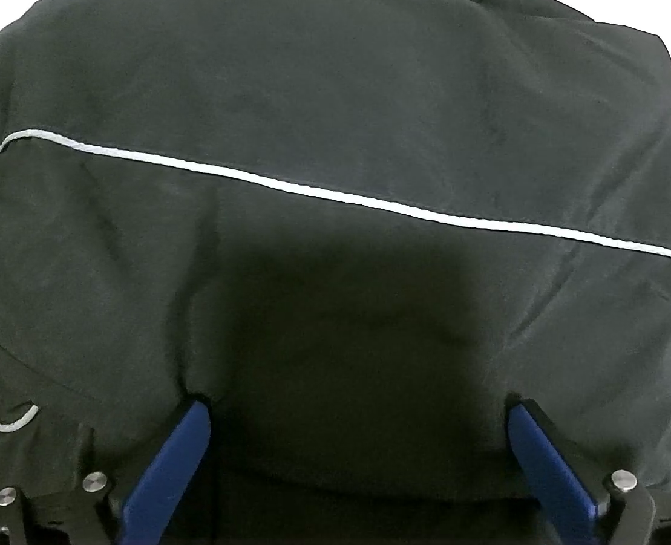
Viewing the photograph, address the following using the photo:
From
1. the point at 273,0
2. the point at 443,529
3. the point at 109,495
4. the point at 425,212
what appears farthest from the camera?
the point at 273,0

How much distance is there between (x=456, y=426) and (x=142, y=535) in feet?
0.32

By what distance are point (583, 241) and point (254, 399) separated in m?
0.14

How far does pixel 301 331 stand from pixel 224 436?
0.137ft

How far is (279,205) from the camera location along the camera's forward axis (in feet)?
0.43

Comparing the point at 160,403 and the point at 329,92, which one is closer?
the point at 160,403

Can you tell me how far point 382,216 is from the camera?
0.13m

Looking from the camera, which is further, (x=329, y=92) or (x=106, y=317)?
(x=329, y=92)

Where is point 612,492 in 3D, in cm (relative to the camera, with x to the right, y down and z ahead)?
(6.4, 5.0, 5.7)

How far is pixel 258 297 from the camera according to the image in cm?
12.1

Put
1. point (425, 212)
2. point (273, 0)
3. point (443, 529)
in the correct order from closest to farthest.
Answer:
point (443, 529) → point (425, 212) → point (273, 0)

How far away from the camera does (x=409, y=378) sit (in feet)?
0.37

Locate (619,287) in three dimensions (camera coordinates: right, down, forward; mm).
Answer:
(120, 4, 125)

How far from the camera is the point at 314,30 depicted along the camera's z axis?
159mm

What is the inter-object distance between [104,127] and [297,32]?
103 millimetres

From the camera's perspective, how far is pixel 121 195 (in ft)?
0.44

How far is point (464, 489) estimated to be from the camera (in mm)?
101

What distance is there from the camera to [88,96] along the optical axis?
14.7 cm

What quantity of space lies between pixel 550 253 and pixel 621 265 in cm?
4.1

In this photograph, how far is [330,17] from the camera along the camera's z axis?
0.16m

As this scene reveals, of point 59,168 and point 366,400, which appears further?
point 59,168

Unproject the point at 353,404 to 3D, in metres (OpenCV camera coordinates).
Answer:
(0.005, 0.040, 0.110)

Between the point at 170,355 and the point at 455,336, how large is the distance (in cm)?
9.5
